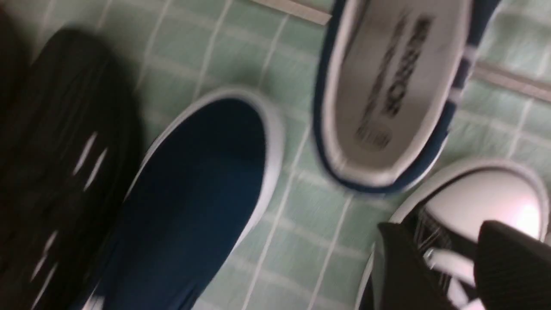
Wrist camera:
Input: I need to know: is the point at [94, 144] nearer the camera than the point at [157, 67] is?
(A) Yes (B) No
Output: (A) Yes
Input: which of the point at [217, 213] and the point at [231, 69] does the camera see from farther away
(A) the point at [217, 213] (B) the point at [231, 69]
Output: (B) the point at [231, 69]
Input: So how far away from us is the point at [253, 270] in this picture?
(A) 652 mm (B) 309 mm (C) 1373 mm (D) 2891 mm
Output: (B) 309 mm
